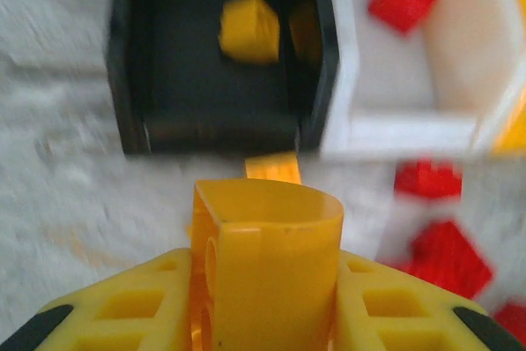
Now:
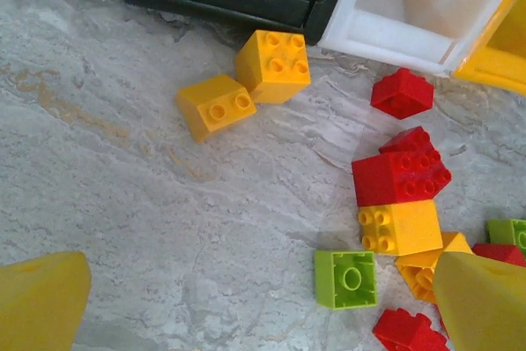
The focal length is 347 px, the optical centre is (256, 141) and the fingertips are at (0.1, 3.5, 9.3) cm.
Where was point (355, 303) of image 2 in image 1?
out of view
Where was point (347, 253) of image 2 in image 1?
out of view
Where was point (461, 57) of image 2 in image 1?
[495, 133]
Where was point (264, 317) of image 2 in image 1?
out of view
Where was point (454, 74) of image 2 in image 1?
[491, 151]
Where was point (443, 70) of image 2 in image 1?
[475, 151]
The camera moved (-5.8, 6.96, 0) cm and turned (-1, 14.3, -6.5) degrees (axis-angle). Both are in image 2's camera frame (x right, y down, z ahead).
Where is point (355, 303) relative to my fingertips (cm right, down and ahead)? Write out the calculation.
Same point in image 1: out of view, so can't triangulate
Depth by eye: about 20.1 cm
Right of the camera = (x - centre x) * depth / focal length = (355 - 256) * 20.1 / 347 = 5.7 cm
Down from the camera = (y - centre y) * depth / focal length = (303 - 141) * 20.1 / 347 = 9.4 cm
Offset = (right, down, depth) - fingertips = (5.7, 9.4, 20.1) - (0.1, 3.5, 9.3) = (5.6, 5.9, 10.8) cm
Between the fingers? no
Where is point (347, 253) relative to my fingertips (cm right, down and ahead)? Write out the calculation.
Same point in image 1: out of view, so can't triangulate
Depth by eye: about 20.5 cm
Right of the camera = (x - centre x) * depth / focal length = (347 - 256) * 20.5 / 347 = 5.4 cm
Down from the camera = (y - centre y) * depth / focal length = (253 - 141) * 20.5 / 347 = 6.6 cm
Offset = (right, down, depth) - fingertips = (5.4, 6.6, 20.5) - (0.1, 3.5, 9.3) = (5.3, 3.1, 11.2) cm
Between the fingers? no
